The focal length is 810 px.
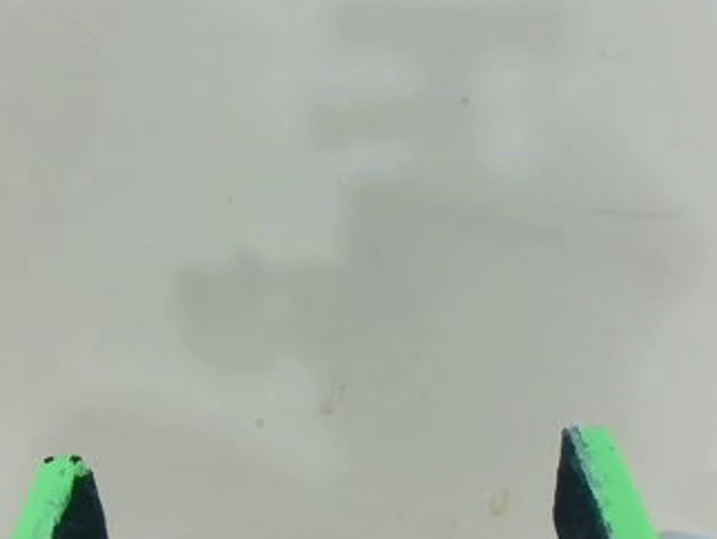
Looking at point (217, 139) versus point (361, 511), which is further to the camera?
point (361, 511)

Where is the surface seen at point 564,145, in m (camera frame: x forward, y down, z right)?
(0.277, -0.044, 0.073)

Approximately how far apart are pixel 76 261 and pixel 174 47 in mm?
86

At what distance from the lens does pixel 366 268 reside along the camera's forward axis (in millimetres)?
286

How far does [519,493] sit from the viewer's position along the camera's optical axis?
0.989 ft

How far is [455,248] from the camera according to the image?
0.284 metres

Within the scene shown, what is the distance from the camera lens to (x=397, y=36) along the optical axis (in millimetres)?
271

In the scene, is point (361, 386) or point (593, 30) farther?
point (361, 386)

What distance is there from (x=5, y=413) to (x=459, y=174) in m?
0.198

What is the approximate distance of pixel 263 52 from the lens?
0.893 ft

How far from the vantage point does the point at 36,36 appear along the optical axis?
0.271 meters

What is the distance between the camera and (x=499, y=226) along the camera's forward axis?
0.283 meters

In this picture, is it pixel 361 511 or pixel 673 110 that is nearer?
pixel 673 110

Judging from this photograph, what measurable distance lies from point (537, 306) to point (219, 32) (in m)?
0.149

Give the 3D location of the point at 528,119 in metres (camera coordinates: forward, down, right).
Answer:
(0.276, -0.052, 0.060)

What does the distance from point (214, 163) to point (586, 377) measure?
0.157 metres

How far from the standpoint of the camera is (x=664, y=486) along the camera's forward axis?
0.301m

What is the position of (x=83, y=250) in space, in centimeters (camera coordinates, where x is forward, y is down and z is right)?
(28.5, -0.7, -10.1)

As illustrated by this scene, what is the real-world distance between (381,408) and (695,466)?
130mm

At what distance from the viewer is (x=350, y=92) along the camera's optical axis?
0.274 m

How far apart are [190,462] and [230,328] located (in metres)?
0.057
